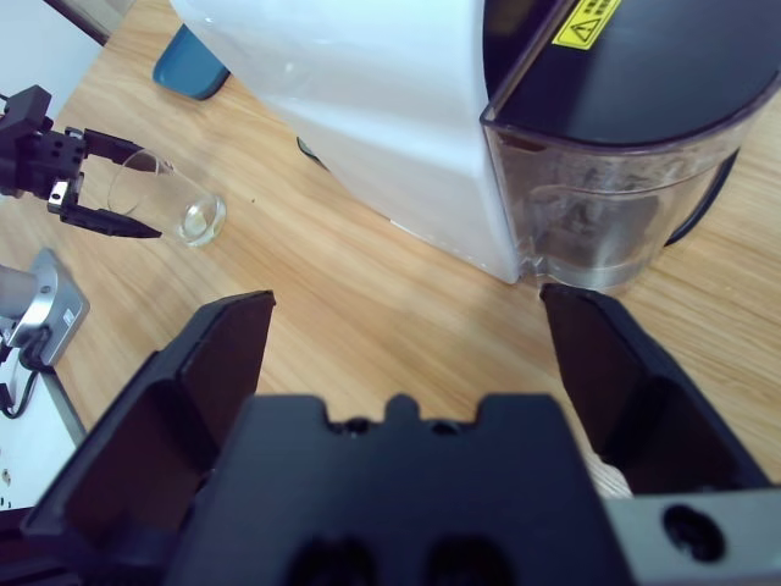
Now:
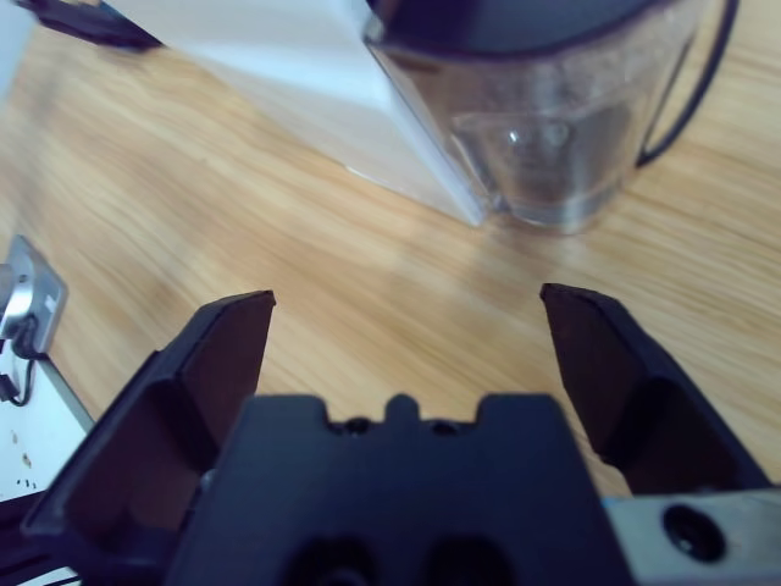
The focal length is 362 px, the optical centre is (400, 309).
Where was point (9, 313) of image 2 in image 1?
[24, 321]
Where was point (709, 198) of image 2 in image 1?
[725, 279]
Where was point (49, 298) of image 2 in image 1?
[68, 312]
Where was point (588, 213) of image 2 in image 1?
[618, 282]
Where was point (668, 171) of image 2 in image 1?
[688, 252]
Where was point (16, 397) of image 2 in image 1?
[9, 408]
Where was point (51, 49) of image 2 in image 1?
[111, 83]
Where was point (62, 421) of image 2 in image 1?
[55, 439]
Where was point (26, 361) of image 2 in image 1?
[29, 373]
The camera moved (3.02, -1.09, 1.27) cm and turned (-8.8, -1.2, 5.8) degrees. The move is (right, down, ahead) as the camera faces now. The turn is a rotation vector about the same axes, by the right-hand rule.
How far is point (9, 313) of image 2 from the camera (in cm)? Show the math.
Match in image 1: (24, 321)
Lens distortion: too large to triangulate
Depth ≈ 45.5 cm
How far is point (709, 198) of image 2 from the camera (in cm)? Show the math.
Match in image 1: (725, 279)
Lens distortion: small
Corrected for the turn = (725, 279) rotated by (8.8, 1.2, -5.8) degrees = (742, 185)
Parallax in x = 742 − 709 = 33 px
Pixels from centre = 742 − 400 = 342 px
Depth = (focal length × move right − pixels from centre × move ahead) ÷ parallax = (362 × 3.02 − 342 × 1.27) ÷ 33 = (1093.24 − 434.34) ÷ 33 = 658.9 ÷ 33 = 20.0 cm
